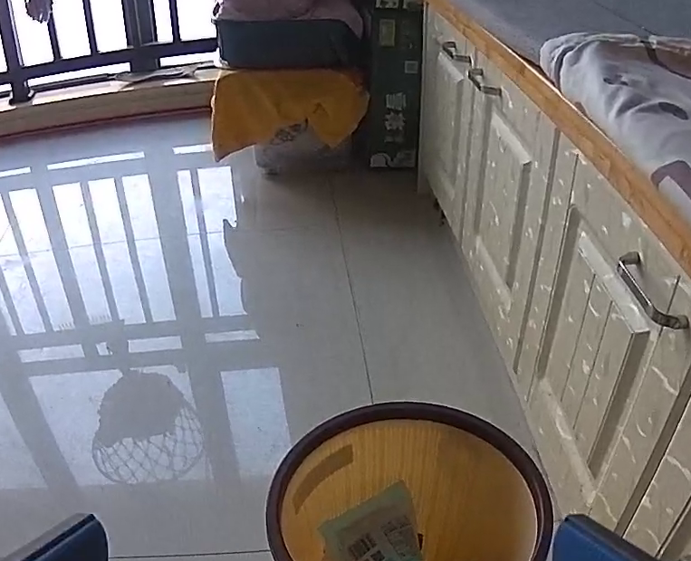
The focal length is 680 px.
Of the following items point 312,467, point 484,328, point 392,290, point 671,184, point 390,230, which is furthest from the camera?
point 390,230

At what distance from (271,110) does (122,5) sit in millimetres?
832

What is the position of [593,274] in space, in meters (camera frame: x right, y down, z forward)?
(0.255, -0.010, 0.665)

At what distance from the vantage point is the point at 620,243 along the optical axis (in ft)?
1.966

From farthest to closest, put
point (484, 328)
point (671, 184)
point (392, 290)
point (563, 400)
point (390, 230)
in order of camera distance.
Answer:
point (390, 230)
point (392, 290)
point (484, 328)
point (563, 400)
point (671, 184)

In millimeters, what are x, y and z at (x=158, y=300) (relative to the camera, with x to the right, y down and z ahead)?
(-347, 34, 1224)

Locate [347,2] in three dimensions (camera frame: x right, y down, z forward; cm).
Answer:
(0.7, -67.7, 154.4)

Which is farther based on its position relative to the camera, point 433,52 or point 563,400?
point 433,52

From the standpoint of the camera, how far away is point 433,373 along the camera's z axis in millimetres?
1050

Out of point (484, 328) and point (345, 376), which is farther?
point (484, 328)

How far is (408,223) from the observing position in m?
1.432

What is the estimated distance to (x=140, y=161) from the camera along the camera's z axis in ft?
5.724

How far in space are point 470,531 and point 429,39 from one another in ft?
3.222

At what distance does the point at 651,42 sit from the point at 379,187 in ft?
3.187

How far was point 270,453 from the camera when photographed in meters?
0.918

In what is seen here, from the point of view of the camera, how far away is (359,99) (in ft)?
4.812

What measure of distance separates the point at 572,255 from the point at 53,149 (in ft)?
5.387

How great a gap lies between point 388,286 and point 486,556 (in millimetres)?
667

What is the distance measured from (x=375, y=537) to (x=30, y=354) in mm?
766

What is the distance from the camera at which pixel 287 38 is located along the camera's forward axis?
1.401 meters

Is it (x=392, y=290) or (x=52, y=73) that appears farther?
(x=52, y=73)

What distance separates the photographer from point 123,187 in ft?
5.309

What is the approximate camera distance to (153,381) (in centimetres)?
104.2
